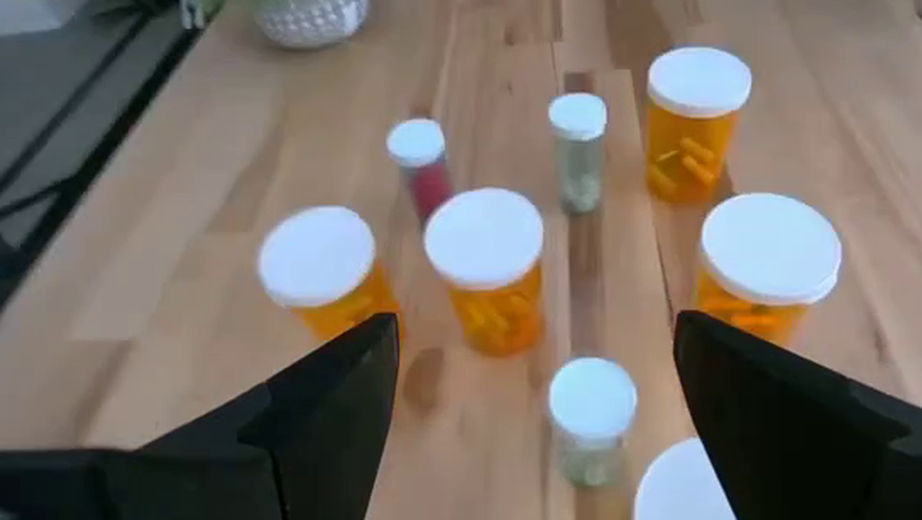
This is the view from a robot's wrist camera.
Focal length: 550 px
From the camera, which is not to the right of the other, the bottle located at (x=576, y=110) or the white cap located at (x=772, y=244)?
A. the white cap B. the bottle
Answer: B. the bottle
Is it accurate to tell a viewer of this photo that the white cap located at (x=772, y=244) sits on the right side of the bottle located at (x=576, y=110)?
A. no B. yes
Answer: B. yes
